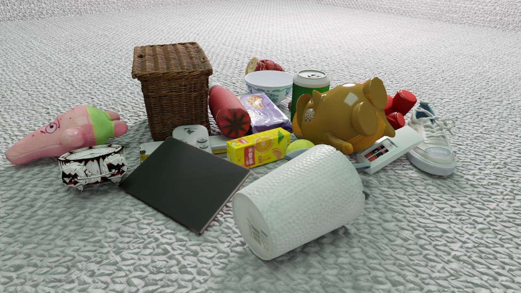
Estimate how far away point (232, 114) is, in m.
0.86
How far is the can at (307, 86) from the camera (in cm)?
90.3
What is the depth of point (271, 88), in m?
1.03
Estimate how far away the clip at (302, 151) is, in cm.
69.4
